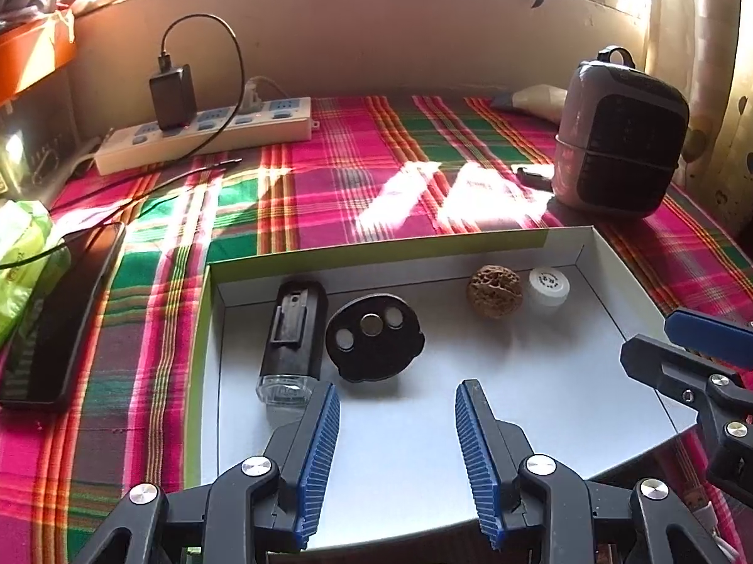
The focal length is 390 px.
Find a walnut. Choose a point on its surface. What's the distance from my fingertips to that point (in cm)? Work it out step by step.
Where the fingertips would meet: pixel (395, 393), depth ≈ 13.1 cm
Walnut: pixel (496, 287), depth ≈ 20.3 cm
Ahead = object depth - fingertip depth = 20.3 - 13.1 = 7.2 cm
Right of the fingertips ≈ 5.4 cm
Down from the fingertips ≈ -3.8 cm
Total distance = √(ahead² + right² + down²) = √(7.2² + 5.4² + (-3.8)²) = 9.8 cm
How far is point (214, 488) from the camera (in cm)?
6.9
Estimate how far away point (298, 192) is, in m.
0.30
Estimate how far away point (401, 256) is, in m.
0.22
